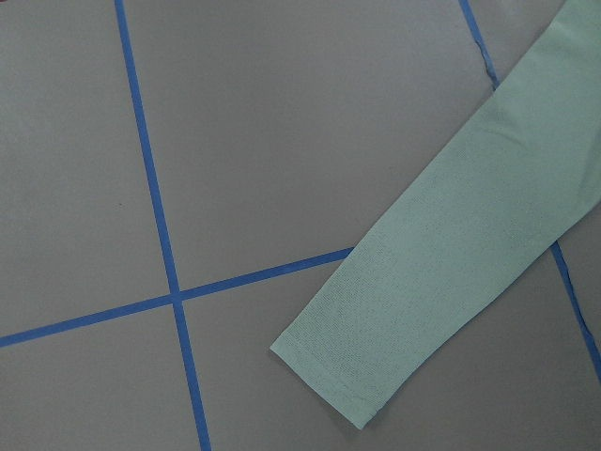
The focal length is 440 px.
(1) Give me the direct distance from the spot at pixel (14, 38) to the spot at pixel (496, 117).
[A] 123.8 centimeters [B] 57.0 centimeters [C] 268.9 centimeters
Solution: B
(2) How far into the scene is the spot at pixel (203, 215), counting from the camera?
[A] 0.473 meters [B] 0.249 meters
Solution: A
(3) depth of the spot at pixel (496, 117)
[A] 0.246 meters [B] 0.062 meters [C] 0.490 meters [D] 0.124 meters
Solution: C
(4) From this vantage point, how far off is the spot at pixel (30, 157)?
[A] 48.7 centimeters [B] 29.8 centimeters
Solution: A
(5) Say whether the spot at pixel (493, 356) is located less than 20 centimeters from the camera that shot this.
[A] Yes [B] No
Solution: B
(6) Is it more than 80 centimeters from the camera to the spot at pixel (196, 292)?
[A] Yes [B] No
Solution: B
